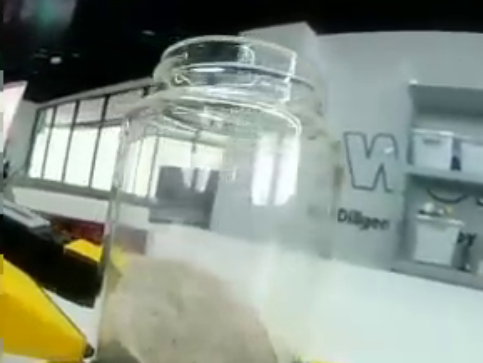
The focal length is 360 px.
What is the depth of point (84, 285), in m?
0.156
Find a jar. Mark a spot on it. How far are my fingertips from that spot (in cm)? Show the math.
Where the fingertips would meet: pixel (220, 343), depth ~ 12.8 cm
Jar: pixel (226, 184), depth ~ 8.6 cm
Forward = object depth - fingertip depth = 8.6 - 12.8 = -4.2 cm
Right of the fingertips ~ -0.3 cm
Down from the fingertips ~ -5.9 cm
Distance = sqrt(forward**2 + right**2 + down**2) = sqrt((-4.2)**2 + (-0.3)**2 + (-5.9)**2) = 7.2 cm
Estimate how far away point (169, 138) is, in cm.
8.8
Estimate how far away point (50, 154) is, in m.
6.043
